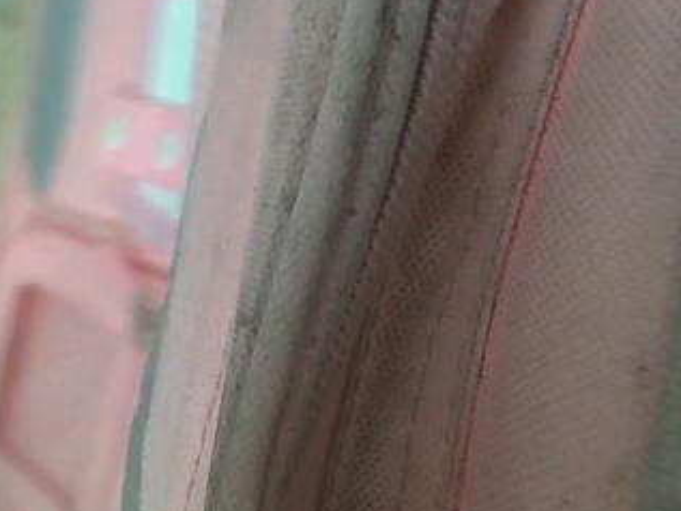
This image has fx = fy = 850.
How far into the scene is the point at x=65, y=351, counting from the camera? I'd say 31.7 centimetres.
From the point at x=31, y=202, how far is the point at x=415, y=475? ~28.4 centimetres
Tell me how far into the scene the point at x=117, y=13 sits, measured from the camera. Depth: 30.0 centimetres.
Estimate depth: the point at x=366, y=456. Approximately 9.1 centimetres.
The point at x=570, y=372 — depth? Its depth is about 8.3 centimetres.
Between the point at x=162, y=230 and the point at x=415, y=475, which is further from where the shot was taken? I'd go with the point at x=162, y=230.
